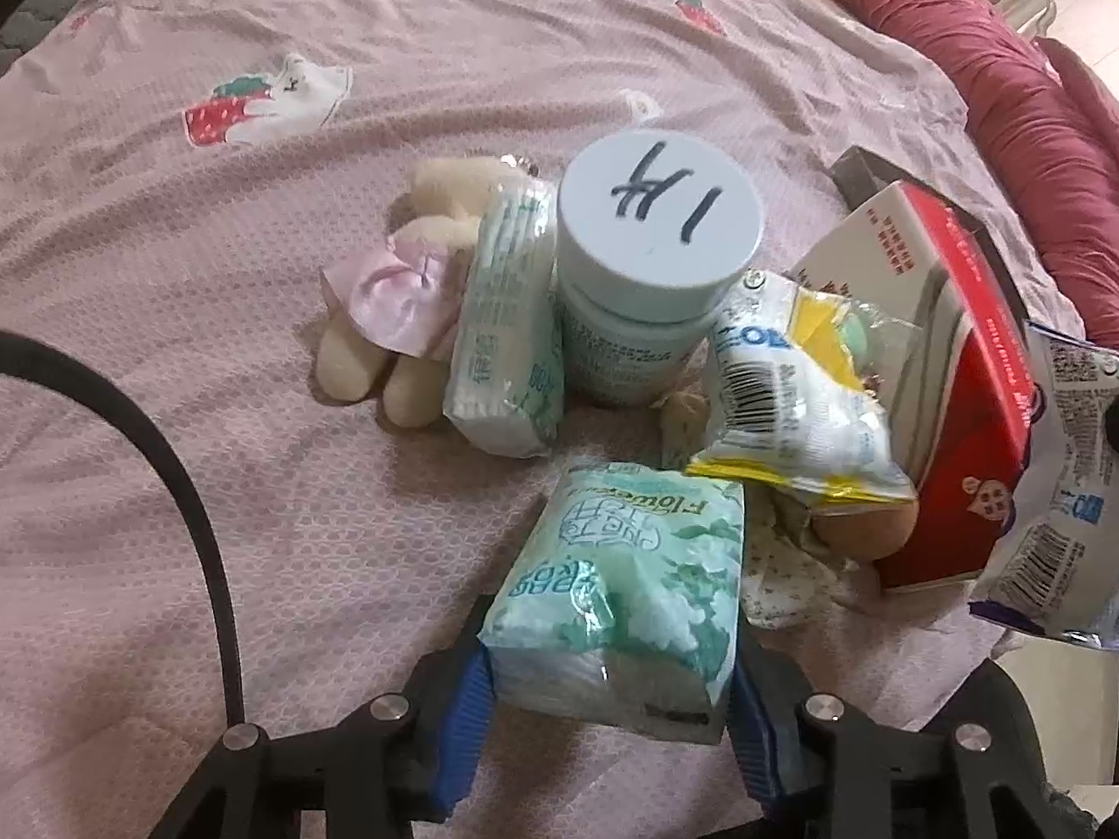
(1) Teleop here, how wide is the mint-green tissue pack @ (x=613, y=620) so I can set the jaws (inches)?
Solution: Roughly 2 inches.
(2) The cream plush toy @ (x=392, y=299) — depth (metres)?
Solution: 0.15 metres or so.
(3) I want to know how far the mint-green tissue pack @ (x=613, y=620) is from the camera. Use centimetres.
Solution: It's roughly 10 centimetres from the lens.
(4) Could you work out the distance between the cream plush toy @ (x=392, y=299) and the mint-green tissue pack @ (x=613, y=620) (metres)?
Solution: It's about 0.12 metres.
